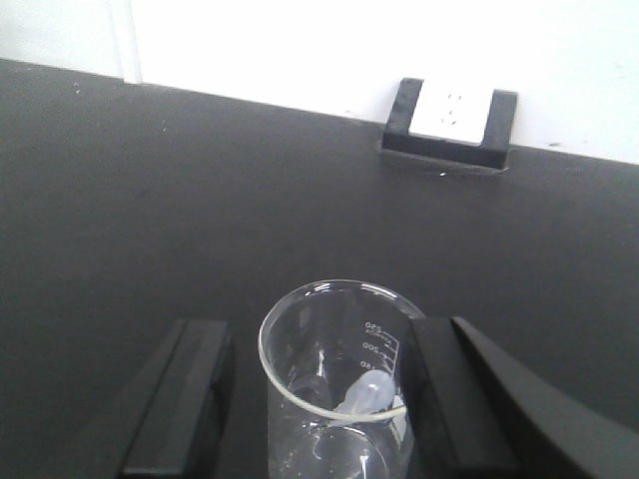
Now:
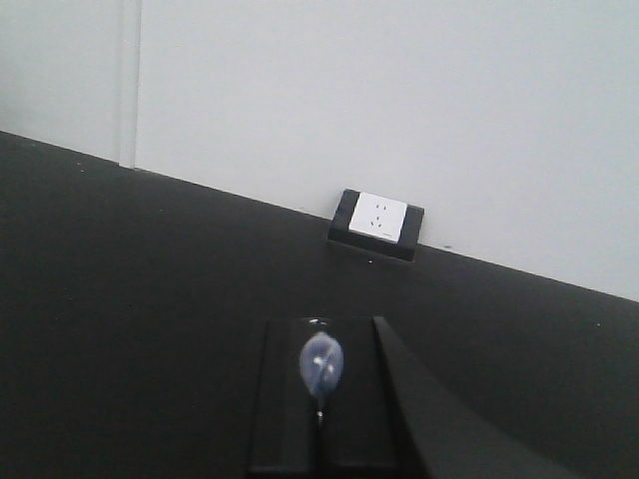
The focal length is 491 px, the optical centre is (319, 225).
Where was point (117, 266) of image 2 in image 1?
[92, 207]
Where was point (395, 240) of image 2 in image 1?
[477, 142]
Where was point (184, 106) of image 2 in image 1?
out of view
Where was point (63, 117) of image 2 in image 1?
[55, 30]
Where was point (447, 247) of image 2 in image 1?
[554, 146]
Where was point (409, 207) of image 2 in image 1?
[497, 92]
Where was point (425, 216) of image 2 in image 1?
[520, 104]
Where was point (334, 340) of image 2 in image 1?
on the gripper
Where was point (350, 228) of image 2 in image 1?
[412, 130]
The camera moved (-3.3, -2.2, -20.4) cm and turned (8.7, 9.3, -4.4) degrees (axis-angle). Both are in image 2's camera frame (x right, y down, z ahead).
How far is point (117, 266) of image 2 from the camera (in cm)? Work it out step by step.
Match in image 1: (92, 207)
Lens distortion: small
With the camera's turn undone = (92, 207) rotated by (-8.7, -9.3, 4.4) degrees = (-15, 261)
Disparity in x = -15 - 117 = -132 px
Pixels from centre = -15 - 319 = -334 px
Depth = (focal length * move right - pixels from centre * move ahead) / disparity = (491 * (-3.3) - (-334) * (-20.4)) / (-132) = (-1620.3 - 6813.6) / (-132) = -8433.9 / (-132) = 63.9 cm
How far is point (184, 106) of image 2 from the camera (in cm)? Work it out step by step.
Match in image 1: out of view, so can't triangulate
Depth by eye: about 90.7 cm
